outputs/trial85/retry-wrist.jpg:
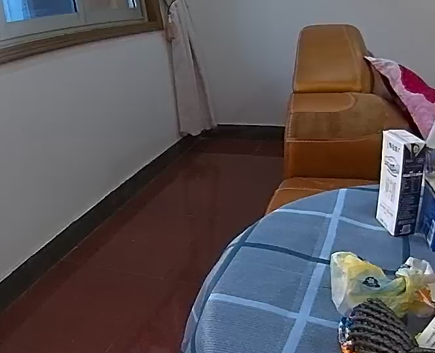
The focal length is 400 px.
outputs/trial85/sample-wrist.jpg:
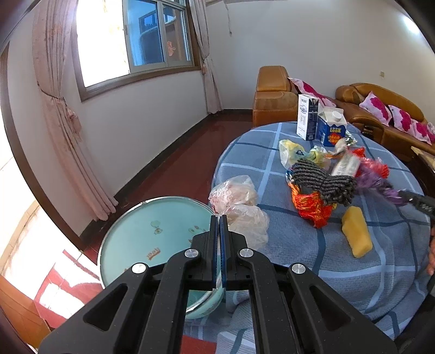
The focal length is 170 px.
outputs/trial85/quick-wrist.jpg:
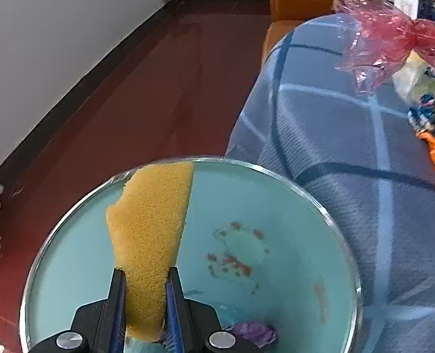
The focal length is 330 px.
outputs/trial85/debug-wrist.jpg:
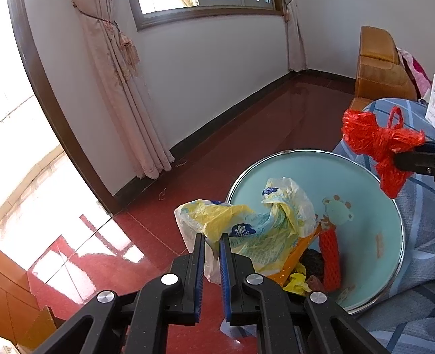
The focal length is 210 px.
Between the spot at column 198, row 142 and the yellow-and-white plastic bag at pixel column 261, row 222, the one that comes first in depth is the yellow-and-white plastic bag at pixel column 261, row 222.
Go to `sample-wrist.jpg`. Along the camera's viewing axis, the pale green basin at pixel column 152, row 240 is thirty-four centimetres out.
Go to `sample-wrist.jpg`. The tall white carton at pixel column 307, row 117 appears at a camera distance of forty centimetres.
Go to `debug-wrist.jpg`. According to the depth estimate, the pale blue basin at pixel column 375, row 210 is twenty-two centimetres from the camera.
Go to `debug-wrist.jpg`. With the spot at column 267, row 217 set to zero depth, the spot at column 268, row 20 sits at one hundred forty-five centimetres.
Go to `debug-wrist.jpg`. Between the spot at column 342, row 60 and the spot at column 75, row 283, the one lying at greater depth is the spot at column 342, row 60.
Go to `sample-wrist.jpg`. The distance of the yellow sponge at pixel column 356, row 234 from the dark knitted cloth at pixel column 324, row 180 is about nine centimetres.
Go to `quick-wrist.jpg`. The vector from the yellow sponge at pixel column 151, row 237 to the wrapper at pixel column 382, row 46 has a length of sixteen centimetres.
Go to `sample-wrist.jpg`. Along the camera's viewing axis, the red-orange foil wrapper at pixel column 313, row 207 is twenty-one centimetres out.
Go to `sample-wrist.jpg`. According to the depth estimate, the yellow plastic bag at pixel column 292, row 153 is twenty-nine centimetres from the camera.
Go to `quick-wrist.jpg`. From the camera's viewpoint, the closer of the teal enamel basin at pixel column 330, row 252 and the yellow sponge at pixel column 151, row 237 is the yellow sponge.
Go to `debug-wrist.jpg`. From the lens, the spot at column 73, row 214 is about one hundred fifteen centimetres away.
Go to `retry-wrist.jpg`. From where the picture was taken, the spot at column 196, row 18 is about two hundred sixty-six centimetres away.
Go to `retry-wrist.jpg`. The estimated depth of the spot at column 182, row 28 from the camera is two hundred fifty centimetres.
